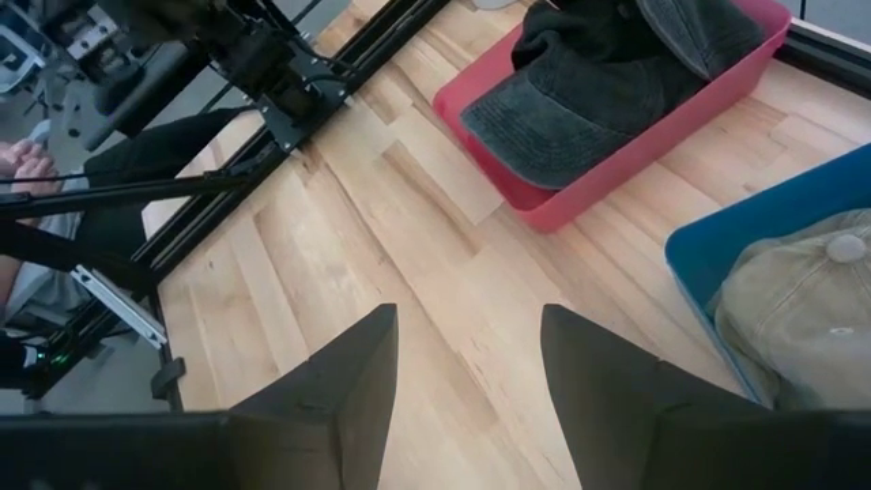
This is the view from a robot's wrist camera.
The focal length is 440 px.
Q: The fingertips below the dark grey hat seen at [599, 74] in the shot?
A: Yes
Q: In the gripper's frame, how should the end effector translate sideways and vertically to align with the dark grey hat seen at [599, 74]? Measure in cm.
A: Right by 12.9 centimeters, up by 6.3 centimeters
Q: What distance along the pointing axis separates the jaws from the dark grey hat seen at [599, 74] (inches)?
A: Roughly 11.8 inches
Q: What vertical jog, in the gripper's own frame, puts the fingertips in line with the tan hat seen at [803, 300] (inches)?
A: Down by 2.5 inches
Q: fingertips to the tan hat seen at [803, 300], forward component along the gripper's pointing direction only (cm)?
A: Roughly 13.6 centimeters
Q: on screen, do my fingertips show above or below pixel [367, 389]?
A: Above
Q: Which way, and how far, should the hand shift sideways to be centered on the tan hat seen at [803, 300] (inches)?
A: Right by 8.3 inches
